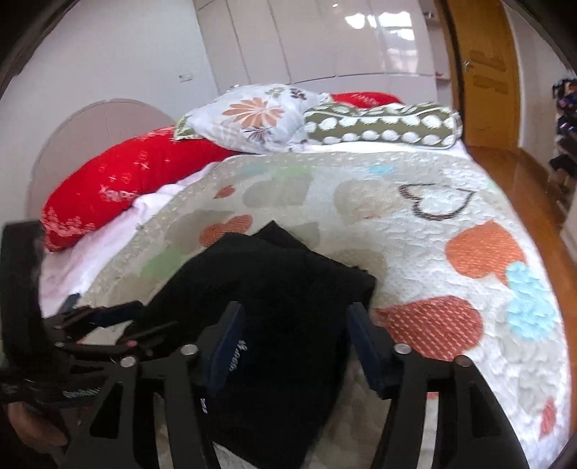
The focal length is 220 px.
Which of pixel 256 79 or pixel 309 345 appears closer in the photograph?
pixel 309 345

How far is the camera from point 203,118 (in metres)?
0.559

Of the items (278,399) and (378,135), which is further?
(378,135)

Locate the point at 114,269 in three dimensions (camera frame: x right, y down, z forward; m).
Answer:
(-0.360, 0.041, 0.336)

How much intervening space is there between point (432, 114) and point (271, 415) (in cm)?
58.8

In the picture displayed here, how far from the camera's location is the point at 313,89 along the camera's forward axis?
5.387ft

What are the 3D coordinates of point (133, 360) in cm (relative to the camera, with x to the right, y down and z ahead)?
(-6.2, 4.3, 6.2)

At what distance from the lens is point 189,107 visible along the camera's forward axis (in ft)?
5.351

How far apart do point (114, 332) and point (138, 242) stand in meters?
0.242

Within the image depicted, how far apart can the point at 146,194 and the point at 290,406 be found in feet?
2.485

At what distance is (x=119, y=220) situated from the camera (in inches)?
22.94

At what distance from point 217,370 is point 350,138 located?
555 mm

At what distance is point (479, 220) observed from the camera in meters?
0.203

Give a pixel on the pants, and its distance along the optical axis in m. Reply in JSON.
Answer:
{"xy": [274, 325], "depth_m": 0.145}

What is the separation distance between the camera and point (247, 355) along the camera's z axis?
5.29 inches

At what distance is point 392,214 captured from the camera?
261 millimetres

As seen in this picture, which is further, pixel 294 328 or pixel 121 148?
pixel 121 148

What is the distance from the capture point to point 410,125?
408mm
